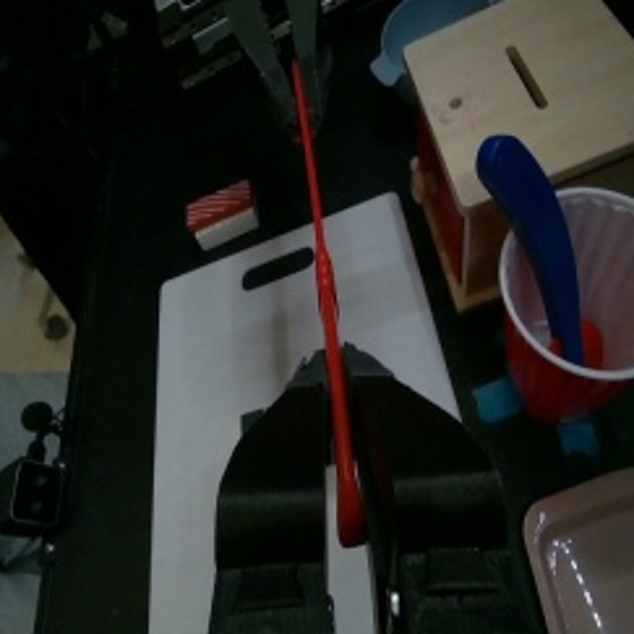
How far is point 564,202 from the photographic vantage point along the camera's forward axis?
0.26 m

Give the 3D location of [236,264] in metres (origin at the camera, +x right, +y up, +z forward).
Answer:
(-0.087, 0.042, 0.440)

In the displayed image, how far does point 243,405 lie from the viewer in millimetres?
371

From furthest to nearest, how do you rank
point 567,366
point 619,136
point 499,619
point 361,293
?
1. point 361,293
2. point 619,136
3. point 567,366
4. point 499,619

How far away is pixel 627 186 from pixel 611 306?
0.07 metres

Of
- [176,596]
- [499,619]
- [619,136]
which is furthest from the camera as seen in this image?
[176,596]

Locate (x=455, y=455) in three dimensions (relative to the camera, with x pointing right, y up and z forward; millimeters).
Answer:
(27, -20, 79)

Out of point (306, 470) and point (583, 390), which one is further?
point (583, 390)

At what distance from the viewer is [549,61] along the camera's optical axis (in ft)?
0.99

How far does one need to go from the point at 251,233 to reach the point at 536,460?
1.039 feet

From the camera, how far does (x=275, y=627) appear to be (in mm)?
66

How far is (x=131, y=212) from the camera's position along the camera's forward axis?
51.9 centimetres

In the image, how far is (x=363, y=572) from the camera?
0.29 m

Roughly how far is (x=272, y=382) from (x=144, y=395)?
0.13 metres

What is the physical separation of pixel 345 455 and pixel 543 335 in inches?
9.99

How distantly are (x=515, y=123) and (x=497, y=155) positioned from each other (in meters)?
0.08

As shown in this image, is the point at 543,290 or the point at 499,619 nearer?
the point at 499,619

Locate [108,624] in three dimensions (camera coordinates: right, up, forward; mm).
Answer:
(-168, -185, 326)

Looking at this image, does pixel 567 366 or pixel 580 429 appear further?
pixel 580 429

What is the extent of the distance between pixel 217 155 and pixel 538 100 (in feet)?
1.21

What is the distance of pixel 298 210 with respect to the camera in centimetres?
45.0

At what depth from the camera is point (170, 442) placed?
375 millimetres

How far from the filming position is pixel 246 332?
40.2cm
